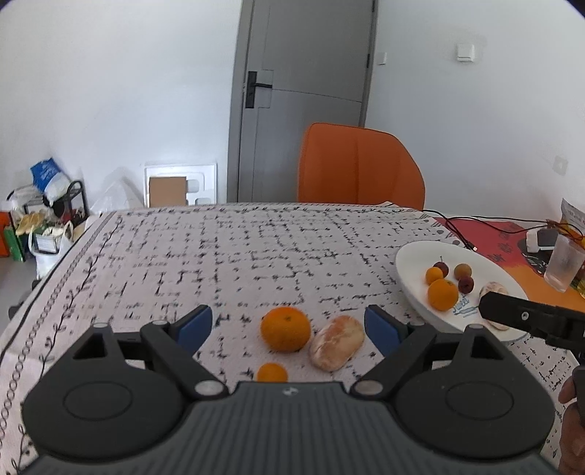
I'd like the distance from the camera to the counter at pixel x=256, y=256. 347 mm
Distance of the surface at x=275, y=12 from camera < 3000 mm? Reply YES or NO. YES
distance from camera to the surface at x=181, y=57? 1211 mm
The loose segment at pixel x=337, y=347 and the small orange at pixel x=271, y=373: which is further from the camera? the loose segment
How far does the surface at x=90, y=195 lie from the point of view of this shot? 1432 mm
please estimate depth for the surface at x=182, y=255 335 mm
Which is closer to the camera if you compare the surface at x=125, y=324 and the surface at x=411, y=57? the surface at x=125, y=324
